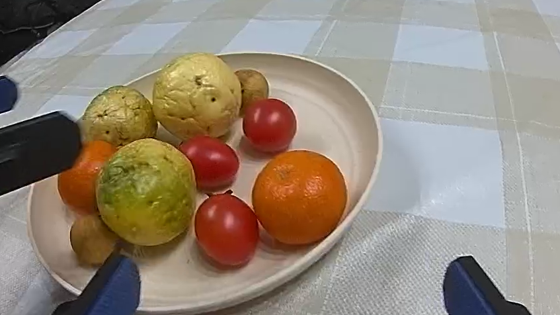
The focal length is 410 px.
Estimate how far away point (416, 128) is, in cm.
23.9
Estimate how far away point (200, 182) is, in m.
0.20
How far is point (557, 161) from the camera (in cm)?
20.2
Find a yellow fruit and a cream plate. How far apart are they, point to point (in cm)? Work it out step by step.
Yellow fruit: at (198, 89), depth ≈ 21.4 cm
Cream plate: at (337, 118), depth ≈ 23.9 cm
Difference across the image ≈ 7.9 cm
Depth difference = 23.9 - 21.4 = 2.5 cm
Total distance = √(difference across the image² + depth difference²) = √(7.9² + 2.5²) = 8.3 cm
